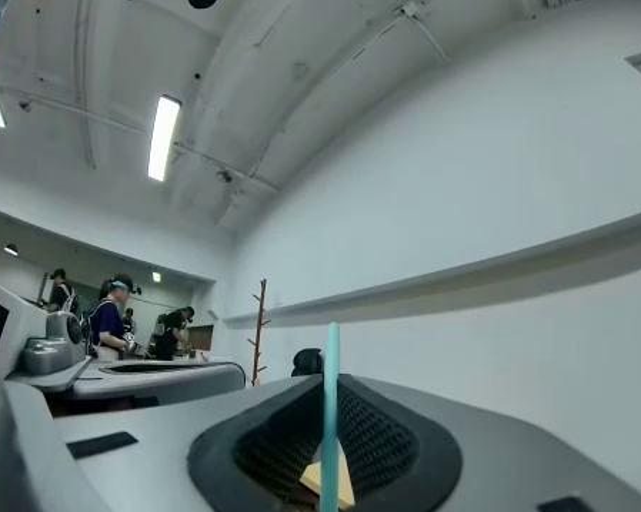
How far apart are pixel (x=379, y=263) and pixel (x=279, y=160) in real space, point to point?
185.3 centimeters
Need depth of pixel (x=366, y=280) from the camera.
Looks like 115.2 centimeters.
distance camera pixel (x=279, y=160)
Looks like 235.6 centimeters.
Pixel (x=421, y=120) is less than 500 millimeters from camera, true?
No
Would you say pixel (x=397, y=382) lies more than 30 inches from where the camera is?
Yes
